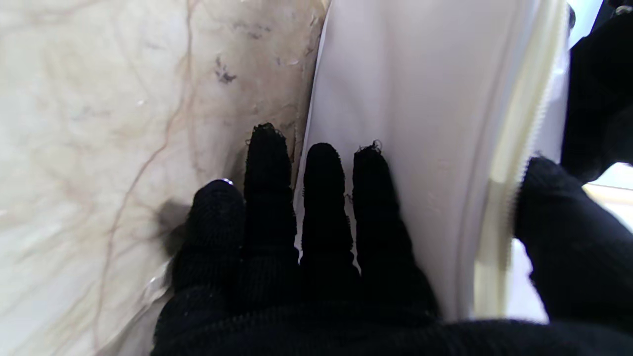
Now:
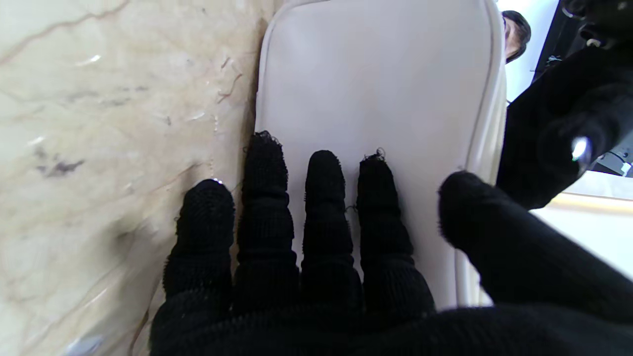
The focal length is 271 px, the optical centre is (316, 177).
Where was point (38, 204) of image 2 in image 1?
[213, 100]
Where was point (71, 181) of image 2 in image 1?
[229, 90]
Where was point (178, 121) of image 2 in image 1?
[283, 63]
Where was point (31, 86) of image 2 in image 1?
[219, 10]
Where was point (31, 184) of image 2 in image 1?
[212, 84]
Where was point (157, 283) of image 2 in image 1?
hidden
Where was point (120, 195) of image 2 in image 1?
[250, 112]
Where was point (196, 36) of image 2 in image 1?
out of view
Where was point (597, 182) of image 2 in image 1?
out of view
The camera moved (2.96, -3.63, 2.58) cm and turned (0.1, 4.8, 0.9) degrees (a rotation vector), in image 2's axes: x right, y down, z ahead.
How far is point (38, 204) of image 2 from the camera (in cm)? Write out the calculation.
In image 1: (213, 100)
Lens distortion: small
Without the rotation = (213, 100) rotated by (-0.1, -4.8, -0.9) degrees = (185, 100)
Parallax in x = 185 - 38 = 147 px
Pixels from centre = 185 - 316 = -131 px
Depth = (focal length * move right - pixels from centre * move ahead) / parallax = (271 * 2.96 - (-131) * 2.58) / 147 = (802.16 - (-337.98)) / 147 = 1140.14 / 147 = 7.8 cm
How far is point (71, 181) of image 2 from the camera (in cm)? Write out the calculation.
In image 1: (229, 90)
Lens distortion: small
Without the rotation = (229, 90) rotated by (-0.1, -4.8, -0.9) degrees = (202, 89)
Parallax in x = 202 - 71 = 131 px
Pixels from centre = 202 - 316 = -114 px
Depth = (focal length * move right - pixels from centre * move ahead) / parallax = (271 * 2.96 - (-114) * 2.58) / 131 = (802.16 - (-294.12)) / 131 = 1096.28 / 131 = 8.4 cm
